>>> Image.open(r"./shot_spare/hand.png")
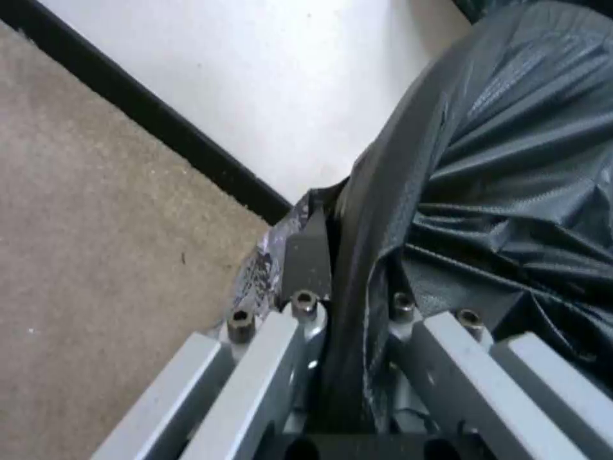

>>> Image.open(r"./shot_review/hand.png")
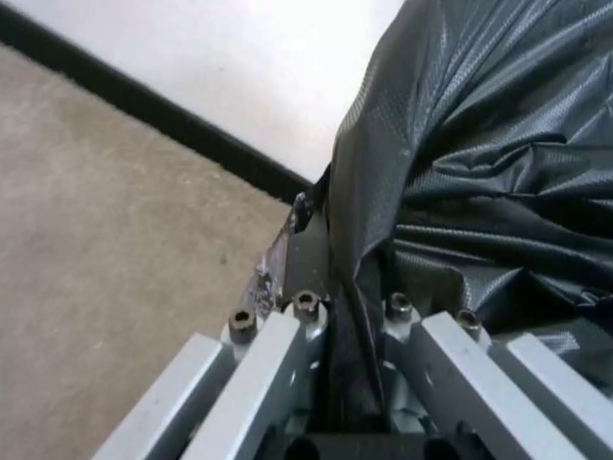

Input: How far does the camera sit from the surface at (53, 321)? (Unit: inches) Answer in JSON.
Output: {"result_in": 13.7}
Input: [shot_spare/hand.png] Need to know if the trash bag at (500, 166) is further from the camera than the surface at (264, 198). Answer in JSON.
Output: {"result": false}
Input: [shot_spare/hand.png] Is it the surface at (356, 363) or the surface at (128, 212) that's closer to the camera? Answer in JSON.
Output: {"result": "surface at (356, 363)"}
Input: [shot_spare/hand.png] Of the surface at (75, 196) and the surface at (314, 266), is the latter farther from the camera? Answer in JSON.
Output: {"result": false}
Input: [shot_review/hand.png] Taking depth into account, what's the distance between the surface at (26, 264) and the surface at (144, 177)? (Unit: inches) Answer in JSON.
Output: {"result_in": 6.7}
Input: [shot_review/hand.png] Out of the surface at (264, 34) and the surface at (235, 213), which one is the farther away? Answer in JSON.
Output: {"result": "surface at (235, 213)"}
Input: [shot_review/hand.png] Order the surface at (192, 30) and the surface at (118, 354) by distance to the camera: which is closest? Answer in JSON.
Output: {"result": "surface at (118, 354)"}
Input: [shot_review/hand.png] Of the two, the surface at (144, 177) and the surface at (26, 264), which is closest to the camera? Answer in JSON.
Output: {"result": "surface at (26, 264)"}
